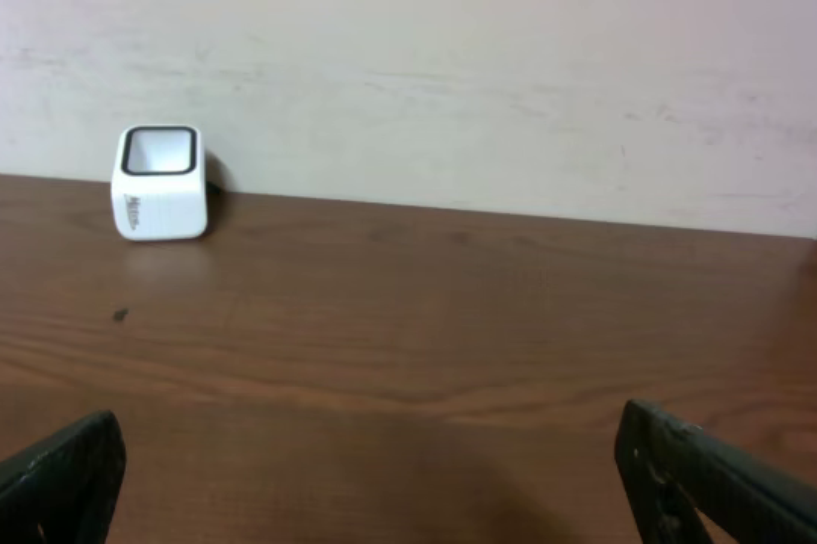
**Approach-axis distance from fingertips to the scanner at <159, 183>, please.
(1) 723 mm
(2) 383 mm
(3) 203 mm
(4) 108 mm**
2

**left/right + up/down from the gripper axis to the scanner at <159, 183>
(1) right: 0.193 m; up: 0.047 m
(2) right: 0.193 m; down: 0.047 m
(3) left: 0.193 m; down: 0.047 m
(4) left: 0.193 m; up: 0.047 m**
3

